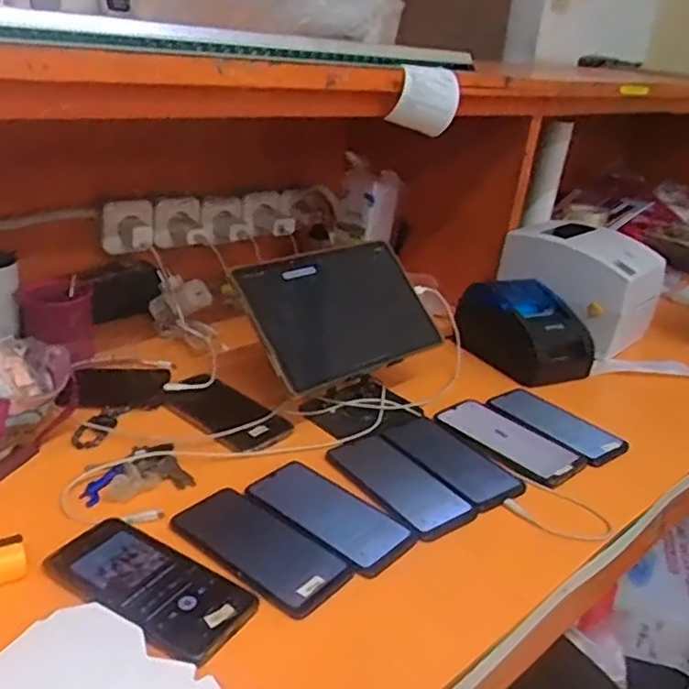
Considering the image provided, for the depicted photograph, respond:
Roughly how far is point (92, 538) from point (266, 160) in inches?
30.42

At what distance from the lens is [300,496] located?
2.183 ft

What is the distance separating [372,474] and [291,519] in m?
0.107

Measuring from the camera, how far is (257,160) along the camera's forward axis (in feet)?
3.893

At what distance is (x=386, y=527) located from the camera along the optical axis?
2.080ft

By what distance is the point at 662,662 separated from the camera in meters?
1.409

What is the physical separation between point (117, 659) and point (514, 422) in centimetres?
53.1

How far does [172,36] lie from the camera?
606 millimetres

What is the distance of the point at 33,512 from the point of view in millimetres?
624

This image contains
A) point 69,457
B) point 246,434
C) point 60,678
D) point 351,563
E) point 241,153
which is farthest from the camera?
point 241,153

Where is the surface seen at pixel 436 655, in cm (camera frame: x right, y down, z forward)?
(7.9, 26.6, 58.0)

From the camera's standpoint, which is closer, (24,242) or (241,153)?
(24,242)

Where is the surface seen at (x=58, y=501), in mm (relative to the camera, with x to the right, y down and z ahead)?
(-269, 147, 635)

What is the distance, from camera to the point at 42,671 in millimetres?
454

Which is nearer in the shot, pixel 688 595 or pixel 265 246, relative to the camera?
pixel 265 246

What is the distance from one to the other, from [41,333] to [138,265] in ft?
0.704

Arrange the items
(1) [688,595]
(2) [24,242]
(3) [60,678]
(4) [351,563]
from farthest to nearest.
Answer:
(1) [688,595], (2) [24,242], (4) [351,563], (3) [60,678]

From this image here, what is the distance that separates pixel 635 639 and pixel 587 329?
0.754m

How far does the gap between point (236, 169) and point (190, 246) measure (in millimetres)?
233

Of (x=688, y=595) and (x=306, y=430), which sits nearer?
(x=306, y=430)

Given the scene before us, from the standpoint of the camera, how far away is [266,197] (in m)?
1.232

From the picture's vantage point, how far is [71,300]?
0.879m

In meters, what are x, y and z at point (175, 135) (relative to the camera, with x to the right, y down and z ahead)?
(-0.292, -0.361, 1.169)
